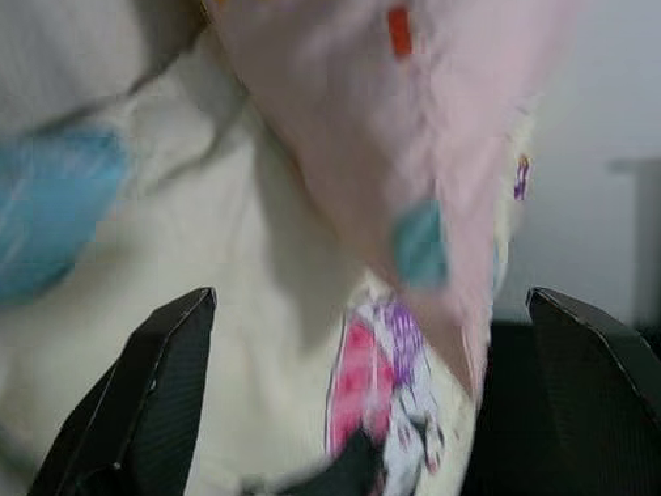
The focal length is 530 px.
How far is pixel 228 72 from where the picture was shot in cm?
24.3

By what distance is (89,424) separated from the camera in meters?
0.07

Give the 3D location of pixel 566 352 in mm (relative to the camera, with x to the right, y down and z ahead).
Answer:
(43, 19, 97)

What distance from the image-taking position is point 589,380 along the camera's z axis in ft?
0.29

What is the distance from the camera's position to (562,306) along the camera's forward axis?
9.9 centimetres

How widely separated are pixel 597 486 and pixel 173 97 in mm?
214

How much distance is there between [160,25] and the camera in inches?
9.03

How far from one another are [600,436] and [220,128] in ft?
0.67

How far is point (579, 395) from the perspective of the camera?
0.09 meters

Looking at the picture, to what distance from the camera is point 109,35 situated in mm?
218

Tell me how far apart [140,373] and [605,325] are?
76 millimetres

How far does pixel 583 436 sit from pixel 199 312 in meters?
0.07

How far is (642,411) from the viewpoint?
0.248ft

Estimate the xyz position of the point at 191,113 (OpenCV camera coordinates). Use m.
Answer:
(-0.063, -0.061, 0.238)

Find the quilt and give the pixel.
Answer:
[234, 270]
